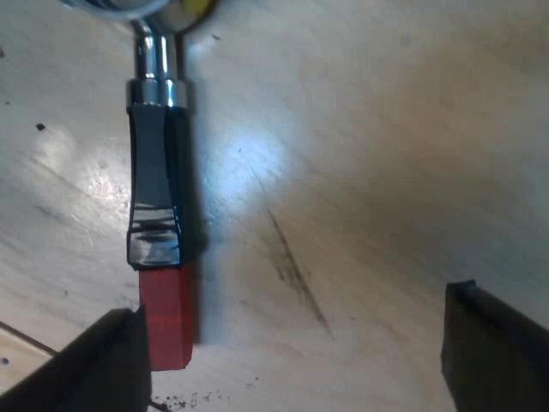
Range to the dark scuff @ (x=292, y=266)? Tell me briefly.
Around 252 millimetres.

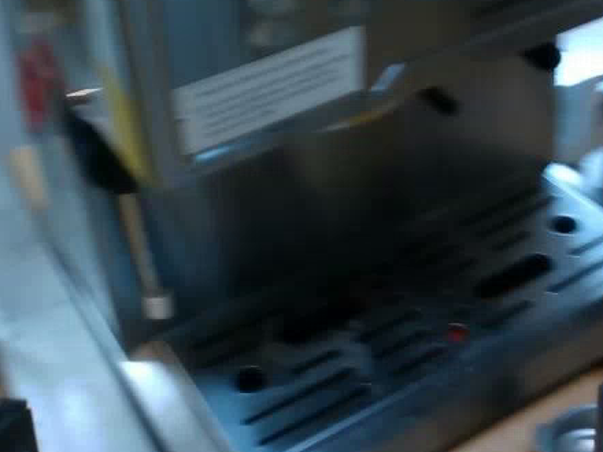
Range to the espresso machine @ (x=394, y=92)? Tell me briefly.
Around 315 millimetres.

